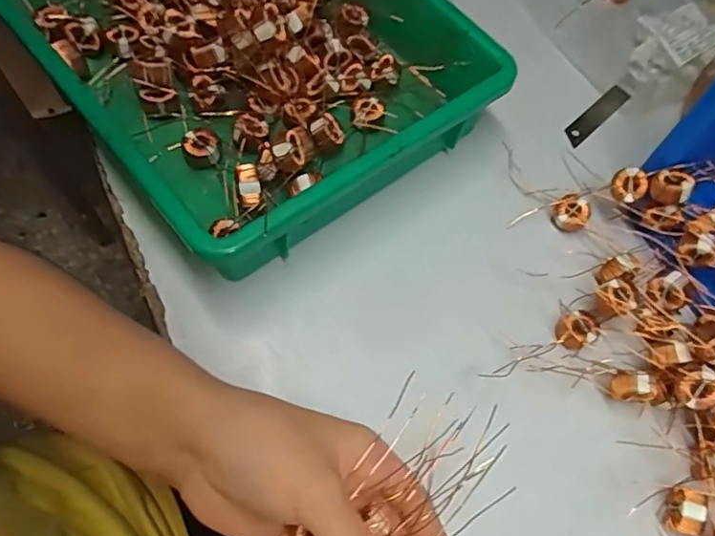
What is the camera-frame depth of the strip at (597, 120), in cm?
43.7
